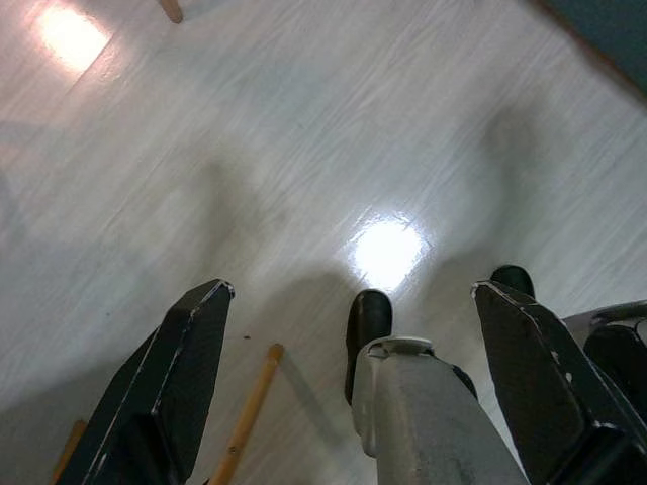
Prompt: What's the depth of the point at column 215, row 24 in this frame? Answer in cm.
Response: around 65.3 centimetres

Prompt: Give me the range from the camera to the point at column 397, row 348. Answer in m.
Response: around 0.350 metres

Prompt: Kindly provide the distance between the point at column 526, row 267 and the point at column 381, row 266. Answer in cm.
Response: around 23.2 centimetres

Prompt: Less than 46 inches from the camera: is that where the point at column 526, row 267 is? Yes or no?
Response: yes

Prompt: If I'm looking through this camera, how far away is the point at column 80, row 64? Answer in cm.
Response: around 66.6 centimetres

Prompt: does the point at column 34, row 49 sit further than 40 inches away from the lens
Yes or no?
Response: no

